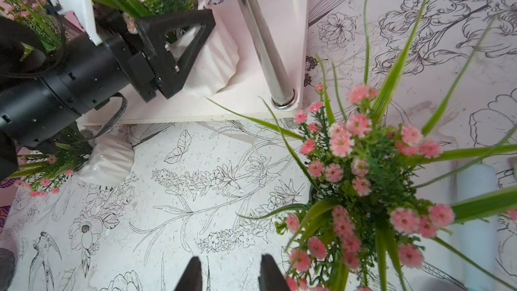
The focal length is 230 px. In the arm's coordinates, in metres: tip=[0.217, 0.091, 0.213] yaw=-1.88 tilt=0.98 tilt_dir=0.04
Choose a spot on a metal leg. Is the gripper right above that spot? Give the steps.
Metal leg: at (283, 94)
Going straight down, the gripper lands at: (312, 259)
Gap right in the picture ≈ 0.005 m (as if seen from straight overhead; perspective puts the point's pixel left of the landing spot)
Gap up in the picture ≈ 0.154 m
Picture right, in the arm's axes = (cos(yaw), sin(yaw)) = (cos(-1.88), sin(-1.88)) = (-0.304, -0.953)
Picture up, in the arm's axes = (-sin(yaw), cos(yaw)) = (0.953, -0.304)
Move = gap right × picture right + gap up × picture up = 0.005 × (-0.304, -0.953) + 0.154 × (0.953, -0.304) = (0.145, -0.052) m
Goal = tip + move = (0.217, 0.091) + (0.145, -0.052) = (0.362, 0.039) m
Distance to move = √(0.145² + (-0.052)²) = 0.154 m
Lined up (within 0.02 m)? 0.154 ≥ 0.02, so no
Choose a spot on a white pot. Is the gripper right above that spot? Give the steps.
White pot: at (108, 168)
Going straight down, the gripper lands at: (312, 259)
Gap right in the picture ≈ -0.323 m
Gap up in the picture ≈ 0.132 m
Picture right, in the arm's axes = (cos(yaw), sin(yaw)) = (cos(-1.88), sin(-1.88)) = (-0.304, -0.953)
Picture up, in the arm's axes = (-sin(yaw), cos(yaw)) = (0.953, -0.304)
Move = gap right × picture right + gap up × picture up = -0.323 × (-0.304, -0.953) + 0.132 × (0.953, -0.304) = (0.224, 0.268) m
Goal = tip + move = (0.217, 0.091) + (0.224, 0.268) = (0.441, 0.359) m
Distance to move = √(0.224² + 0.268²) = 0.349 m
Lined up (within 0.02 m)? 0.349 ≥ 0.02, so no
